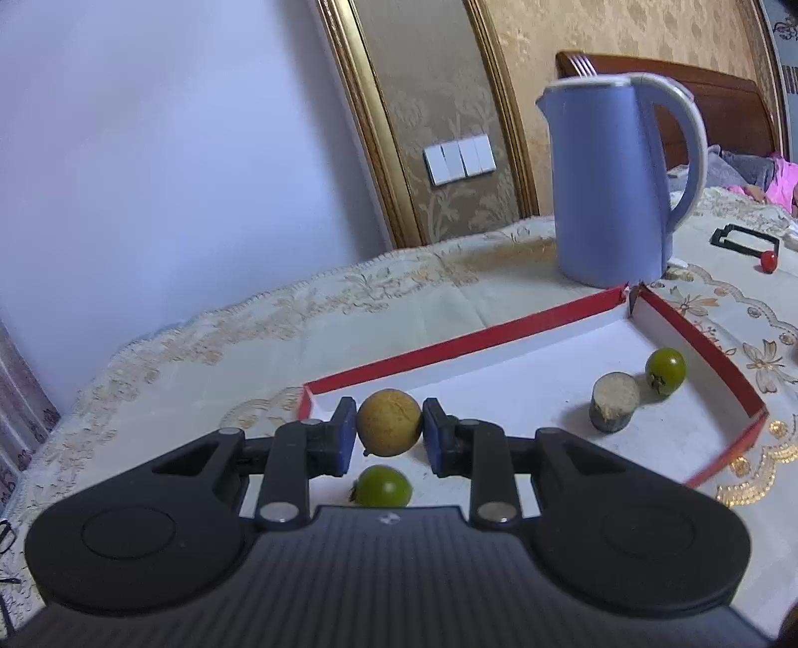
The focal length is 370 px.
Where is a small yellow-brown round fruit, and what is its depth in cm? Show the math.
Pixel: (389, 417)
Edge pixels: (388, 389), (388, 456)
Size in the image = 456 − 389 = 67 px
Actual size ≈ 2.5 cm
Depth = focal length × actual size ÷ size in the image = 370 × 2.5 ÷ 67 = 13.8 cm
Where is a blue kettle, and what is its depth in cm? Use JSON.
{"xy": [616, 221], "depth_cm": 32.8}
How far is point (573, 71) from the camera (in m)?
0.786
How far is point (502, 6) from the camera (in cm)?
72.1
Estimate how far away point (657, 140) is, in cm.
28.4
